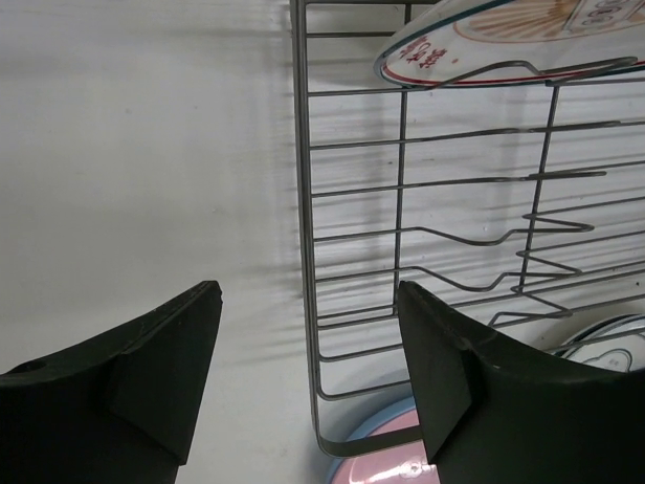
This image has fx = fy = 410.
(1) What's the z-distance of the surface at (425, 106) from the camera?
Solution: Approx. 27.7 centimetres.
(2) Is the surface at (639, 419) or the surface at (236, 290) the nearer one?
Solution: The surface at (639, 419).
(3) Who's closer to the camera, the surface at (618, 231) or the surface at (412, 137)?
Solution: The surface at (412, 137).
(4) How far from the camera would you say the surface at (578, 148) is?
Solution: Approx. 32.2 centimetres.
